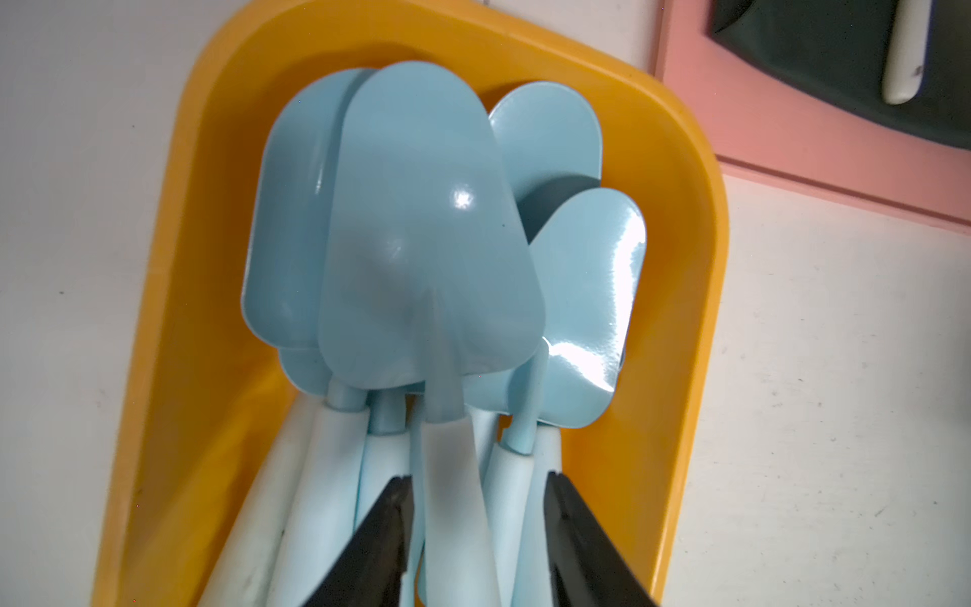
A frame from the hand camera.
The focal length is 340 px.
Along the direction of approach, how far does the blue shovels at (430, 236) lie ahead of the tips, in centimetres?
about 3.6 cm

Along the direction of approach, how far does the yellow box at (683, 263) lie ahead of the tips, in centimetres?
about 5.3 cm

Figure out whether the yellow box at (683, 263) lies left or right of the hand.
right

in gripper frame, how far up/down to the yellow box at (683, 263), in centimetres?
up: 4.2 cm

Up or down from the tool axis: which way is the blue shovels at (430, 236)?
up

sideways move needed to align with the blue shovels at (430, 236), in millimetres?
left: 15 mm

